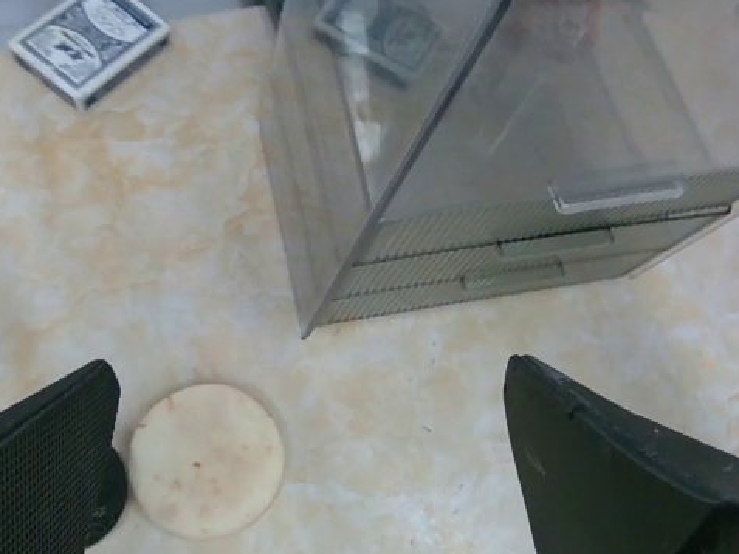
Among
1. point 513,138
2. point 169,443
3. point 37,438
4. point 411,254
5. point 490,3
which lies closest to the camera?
point 37,438

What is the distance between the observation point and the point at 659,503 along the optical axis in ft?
0.281

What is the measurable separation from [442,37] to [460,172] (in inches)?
4.06

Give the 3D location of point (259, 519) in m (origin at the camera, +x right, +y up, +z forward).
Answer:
(-0.063, -0.139, 0.377)

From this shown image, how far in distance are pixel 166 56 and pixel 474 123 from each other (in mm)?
271

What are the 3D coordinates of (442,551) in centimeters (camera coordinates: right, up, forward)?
(4.2, -16.2, 39.7)

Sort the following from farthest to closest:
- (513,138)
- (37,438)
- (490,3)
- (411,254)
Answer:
(411,254) → (513,138) → (490,3) → (37,438)

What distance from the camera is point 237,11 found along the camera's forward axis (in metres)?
0.507

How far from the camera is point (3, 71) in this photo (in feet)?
1.438

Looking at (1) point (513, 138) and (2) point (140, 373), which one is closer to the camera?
(1) point (513, 138)

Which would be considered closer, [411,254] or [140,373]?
[411,254]

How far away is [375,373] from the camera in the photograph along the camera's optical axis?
42.7 cm

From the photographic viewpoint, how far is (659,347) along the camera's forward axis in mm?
490

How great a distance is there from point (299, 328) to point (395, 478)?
0.109 metres

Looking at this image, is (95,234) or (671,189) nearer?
(671,189)

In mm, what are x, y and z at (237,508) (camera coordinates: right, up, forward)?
(-73, -128, 363)

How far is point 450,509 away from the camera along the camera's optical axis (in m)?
0.407

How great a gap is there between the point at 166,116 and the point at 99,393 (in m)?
0.364

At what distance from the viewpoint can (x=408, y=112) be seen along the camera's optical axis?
0.229 m

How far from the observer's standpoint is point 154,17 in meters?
0.463

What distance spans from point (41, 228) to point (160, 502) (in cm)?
18.7

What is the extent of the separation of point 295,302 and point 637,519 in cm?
35.1

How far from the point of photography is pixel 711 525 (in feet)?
0.247
